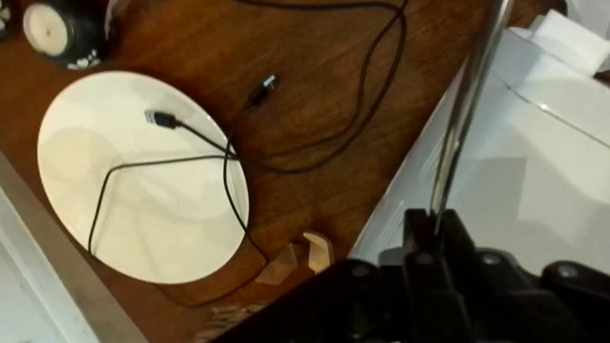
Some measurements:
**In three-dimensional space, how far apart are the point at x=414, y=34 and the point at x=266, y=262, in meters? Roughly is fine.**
0.27 m

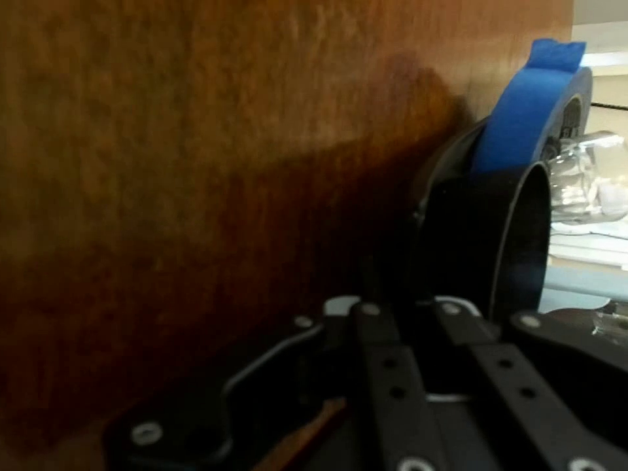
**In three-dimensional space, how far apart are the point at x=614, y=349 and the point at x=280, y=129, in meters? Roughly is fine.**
0.10 m

